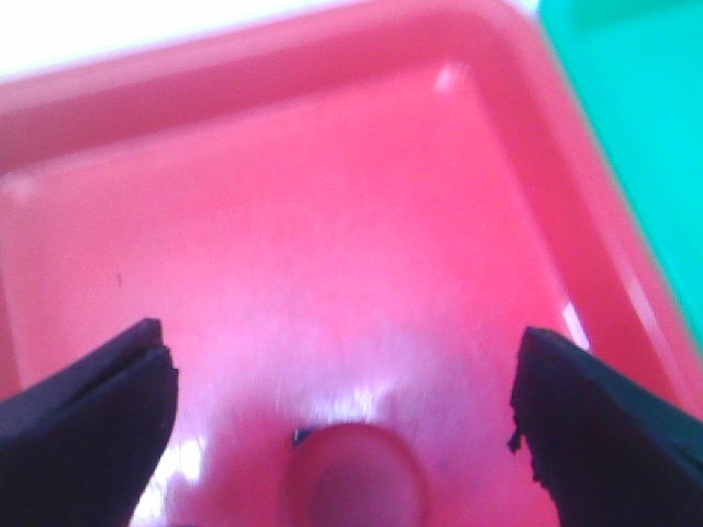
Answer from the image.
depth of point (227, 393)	20.6 cm
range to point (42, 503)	6.6 cm
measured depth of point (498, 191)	24.6 cm
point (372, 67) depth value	24.9 cm
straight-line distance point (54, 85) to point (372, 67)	13.1 cm
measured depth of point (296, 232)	23.1 cm
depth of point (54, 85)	20.6 cm
